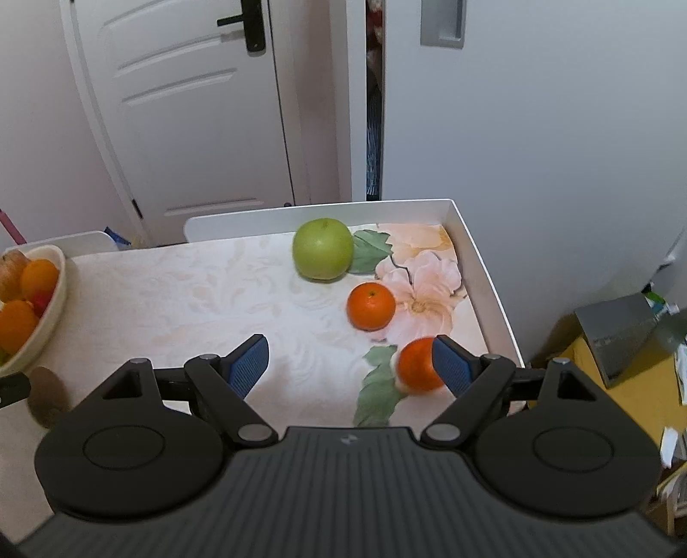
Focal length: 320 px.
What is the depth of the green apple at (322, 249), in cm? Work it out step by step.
Real size ~ 5.1 cm
Edges: (322, 218), (322, 280)
Size in pixels = 280 - 218 = 62 px
Depth = focal length * real size / size in pixels = 320 * 5.1 / 62 = 26.3 cm
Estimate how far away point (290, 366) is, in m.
0.23
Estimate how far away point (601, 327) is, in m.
0.57
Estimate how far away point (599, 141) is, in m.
0.33
